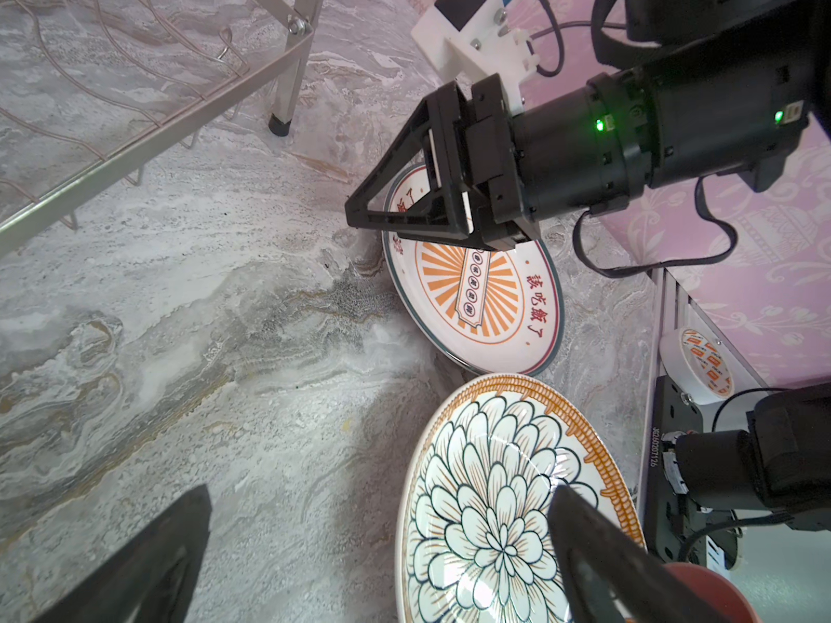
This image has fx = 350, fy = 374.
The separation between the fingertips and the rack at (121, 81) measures 29.6 cm.
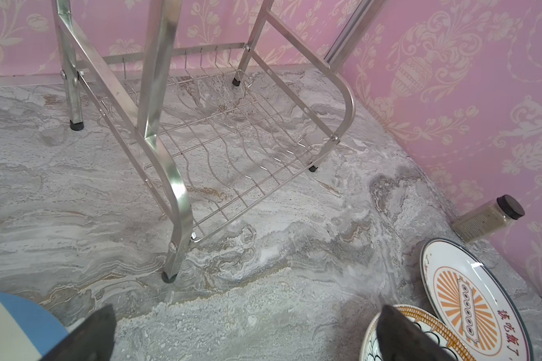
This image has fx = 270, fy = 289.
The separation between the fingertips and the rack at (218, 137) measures 37.9 cm.
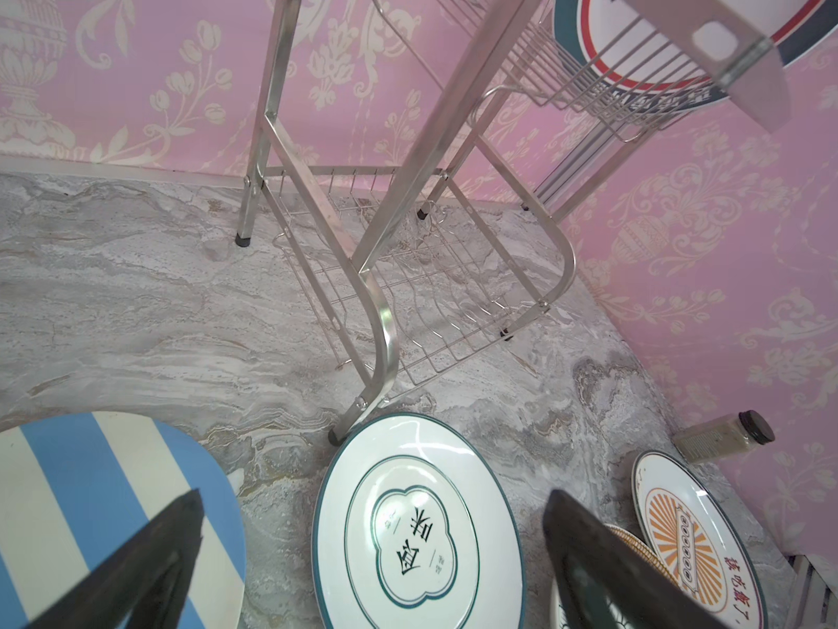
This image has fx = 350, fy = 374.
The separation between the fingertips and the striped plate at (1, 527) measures 25.8 cm.
